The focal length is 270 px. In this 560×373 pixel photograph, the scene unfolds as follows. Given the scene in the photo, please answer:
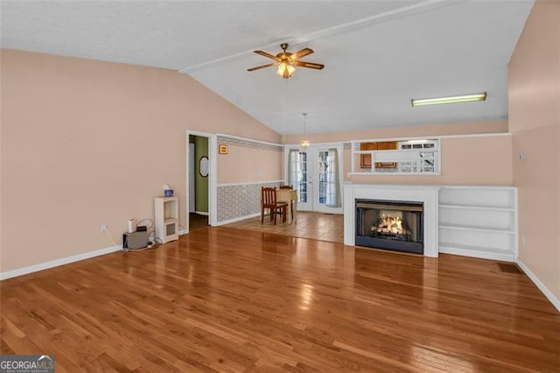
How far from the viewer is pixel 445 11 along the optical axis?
10.3 feet

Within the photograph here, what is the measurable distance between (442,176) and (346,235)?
1718 mm

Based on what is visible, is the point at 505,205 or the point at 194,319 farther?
the point at 505,205

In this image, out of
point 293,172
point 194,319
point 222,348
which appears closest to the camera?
point 222,348

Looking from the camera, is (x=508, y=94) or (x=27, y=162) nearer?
(x=27, y=162)

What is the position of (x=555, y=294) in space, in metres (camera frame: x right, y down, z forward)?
(2.50, 0.98, 2.50)

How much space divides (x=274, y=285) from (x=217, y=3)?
2998 mm

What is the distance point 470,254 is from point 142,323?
4197 millimetres

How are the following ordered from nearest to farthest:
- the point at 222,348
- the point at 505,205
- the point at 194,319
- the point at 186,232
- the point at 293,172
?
1. the point at 222,348
2. the point at 194,319
3. the point at 505,205
4. the point at 186,232
5. the point at 293,172

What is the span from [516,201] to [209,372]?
416 centimetres

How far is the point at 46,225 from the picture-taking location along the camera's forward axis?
11.6 feet

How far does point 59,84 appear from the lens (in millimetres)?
3615

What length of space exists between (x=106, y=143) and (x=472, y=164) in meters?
5.44

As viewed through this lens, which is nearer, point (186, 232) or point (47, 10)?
point (47, 10)

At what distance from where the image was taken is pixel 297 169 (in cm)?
866

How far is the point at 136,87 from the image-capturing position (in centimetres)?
451

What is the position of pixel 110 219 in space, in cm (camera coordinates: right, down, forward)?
(-261, 51, 424)

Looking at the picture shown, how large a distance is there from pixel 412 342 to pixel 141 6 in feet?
12.5

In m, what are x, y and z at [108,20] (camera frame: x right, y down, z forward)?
(-1.85, -1.78, 2.95)

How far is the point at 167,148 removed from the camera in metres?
5.08

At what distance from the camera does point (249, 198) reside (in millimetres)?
7270

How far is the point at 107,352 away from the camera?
1874mm

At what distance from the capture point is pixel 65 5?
8.59ft
